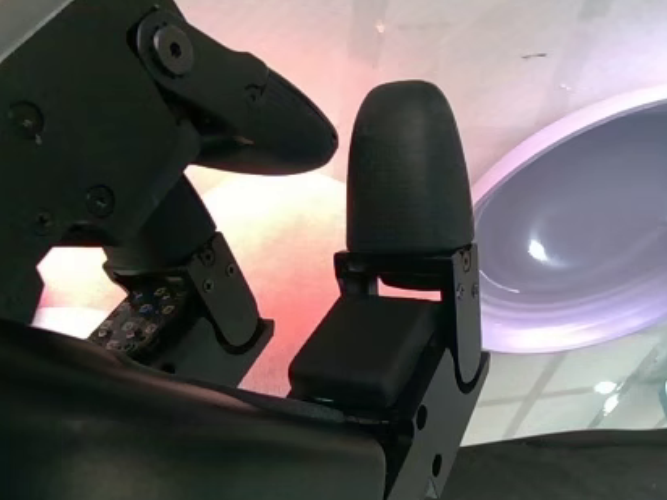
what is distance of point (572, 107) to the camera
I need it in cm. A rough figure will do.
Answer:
around 27 cm
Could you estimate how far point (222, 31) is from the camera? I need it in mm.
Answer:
around 223 mm
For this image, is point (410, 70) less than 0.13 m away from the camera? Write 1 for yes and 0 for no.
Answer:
0
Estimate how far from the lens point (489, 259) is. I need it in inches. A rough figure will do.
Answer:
around 13 in
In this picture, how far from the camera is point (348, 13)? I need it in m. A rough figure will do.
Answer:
around 0.22 m
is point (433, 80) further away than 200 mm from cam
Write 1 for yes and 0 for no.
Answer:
1
